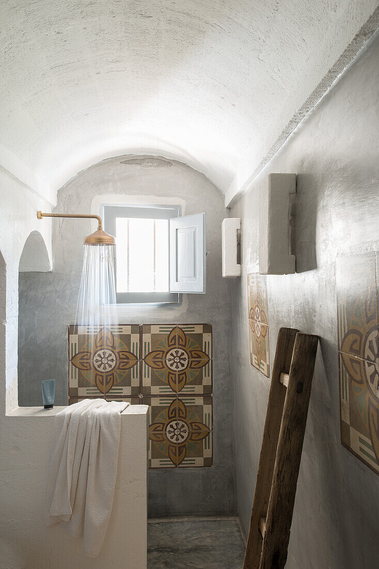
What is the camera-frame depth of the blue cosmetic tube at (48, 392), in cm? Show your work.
Edge pixels: (48, 379), (48, 409)
Real size across the line of sight ~ 17.4 cm
Size in the image = 409 - 379 = 30 px
Focal length ~ 390 px
Distance = focal length * real size / size in the image = 390 * 17.4 / 30 = 226.2 cm
